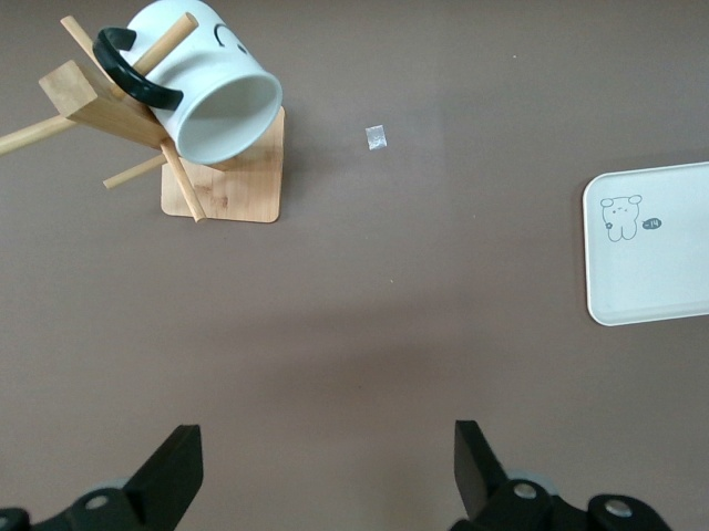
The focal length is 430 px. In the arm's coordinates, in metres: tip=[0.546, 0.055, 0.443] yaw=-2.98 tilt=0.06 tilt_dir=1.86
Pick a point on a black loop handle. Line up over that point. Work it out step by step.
Black loop handle: pixel (112, 39)
Where the gripper would land: (348, 269)
Offset right in the picture ≈ -0.137 m
Offset up in the picture ≈ 0.193 m
Picture right, in the arm's axes = (cos(yaw), sin(yaw)) = (cos(-2.98), sin(-2.98)) = (-0.987, -0.161)
Picture up, in the arm's axes = (-sin(yaw), cos(yaw)) = (0.161, -0.987)
Move = offset right × picture right + offset up × picture up = -0.137 × (-0.987, -0.161) + 0.193 × (0.161, -0.987) = (0.166, -0.168) m
New position = tip + move = (0.546, 0.055) + (0.166, -0.168) = (0.712, -0.113) m
Length of the move = √(0.166² + (-0.168)²) = 0.236 m
Lined up before moving (within 0.02 m)? 0.236 ≥ 0.02, so no
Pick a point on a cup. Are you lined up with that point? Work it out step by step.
Cup: pixel (211, 94)
Where the gripper would land: (348, 269)
Offset right in the picture ≈ -0.086 m
Offset up in the picture ≈ 0.164 m
Picture right, in the arm's axes = (cos(yaw), sin(yaw)) = (cos(-2.98), sin(-2.98)) = (-0.987, -0.161)
Picture up, in the arm's axes = (-sin(yaw), cos(yaw)) = (0.161, -0.987)
Move = offset right × picture right + offset up × picture up = -0.086 × (-0.987, -0.161) + 0.164 × (0.161, -0.987) = (0.111, -0.148) m
New position = tip + move = (0.546, 0.055) + (0.111, -0.148) = (0.657, -0.093) m
Length of the move = √(0.111² + (-0.148)²) = 0.185 m
Lined up (within 0.02 m)? 0.185 ≥ 0.02, so no
